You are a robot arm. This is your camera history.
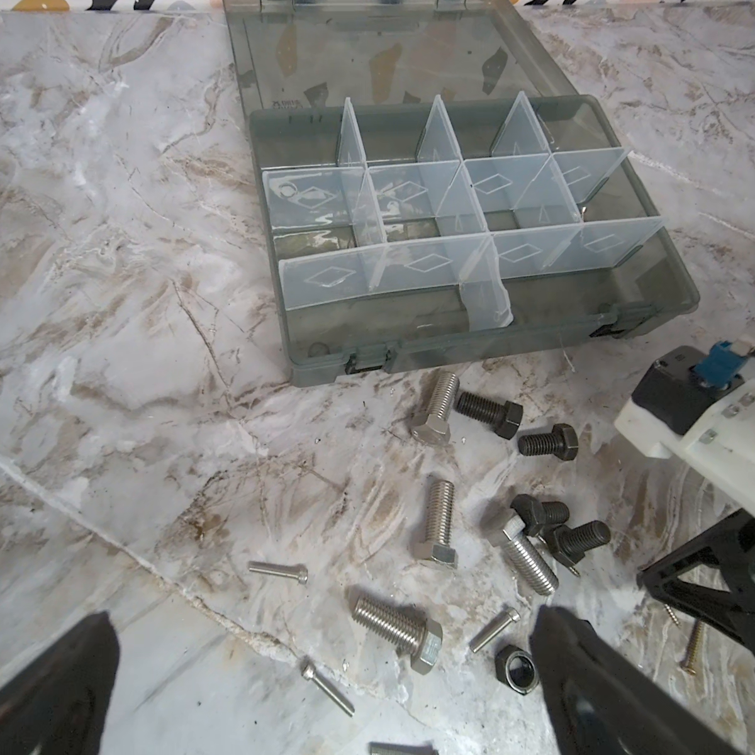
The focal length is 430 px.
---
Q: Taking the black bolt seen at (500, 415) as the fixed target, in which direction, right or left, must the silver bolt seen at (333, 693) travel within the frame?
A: right
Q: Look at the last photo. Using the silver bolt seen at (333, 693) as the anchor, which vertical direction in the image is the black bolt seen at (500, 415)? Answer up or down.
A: up
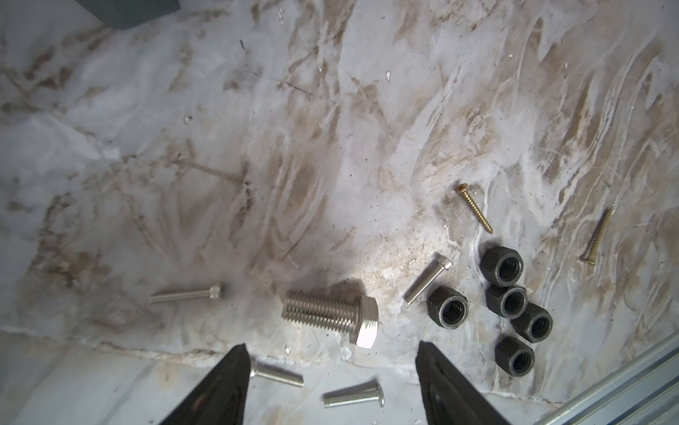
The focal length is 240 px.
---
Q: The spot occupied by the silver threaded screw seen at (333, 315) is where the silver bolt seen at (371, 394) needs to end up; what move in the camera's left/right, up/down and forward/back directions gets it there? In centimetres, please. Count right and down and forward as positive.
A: (-2.4, -5.7, -2.6)
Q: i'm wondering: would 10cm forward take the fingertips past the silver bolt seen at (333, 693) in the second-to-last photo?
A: Yep.
